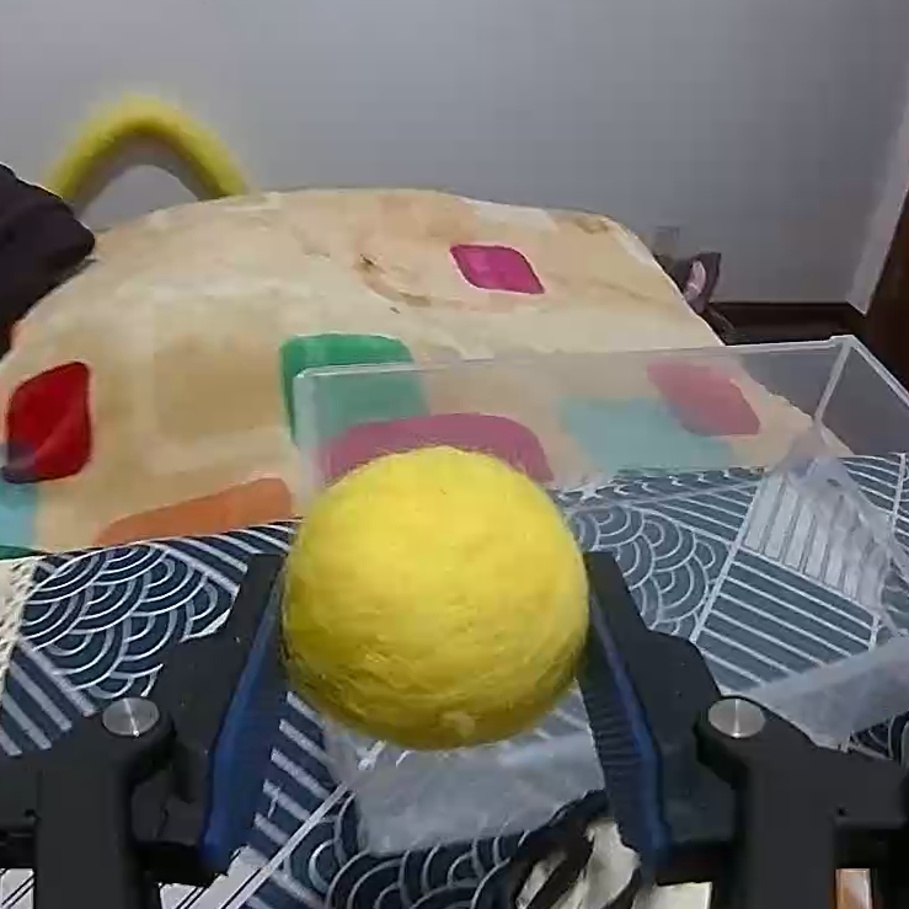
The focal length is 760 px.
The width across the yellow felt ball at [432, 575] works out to 4.2cm.
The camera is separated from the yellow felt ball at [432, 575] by 9.7cm.
